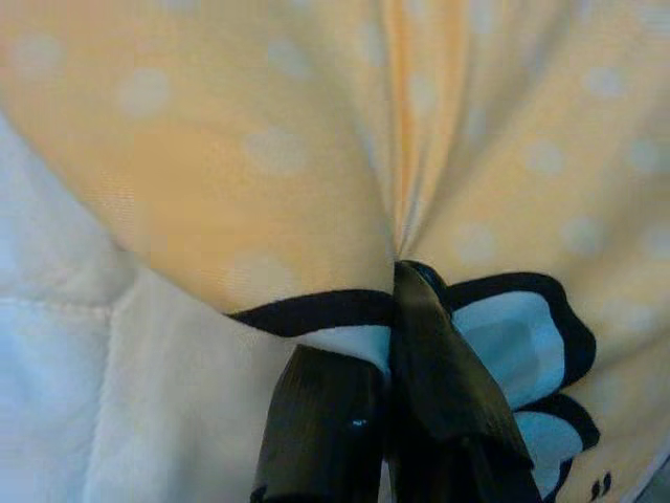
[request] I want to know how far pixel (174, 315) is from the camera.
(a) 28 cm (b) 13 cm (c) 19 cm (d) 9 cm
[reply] d
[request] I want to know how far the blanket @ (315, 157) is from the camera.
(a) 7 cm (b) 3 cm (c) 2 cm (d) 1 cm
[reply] a
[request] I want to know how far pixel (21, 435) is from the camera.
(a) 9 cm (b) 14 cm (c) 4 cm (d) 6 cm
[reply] a
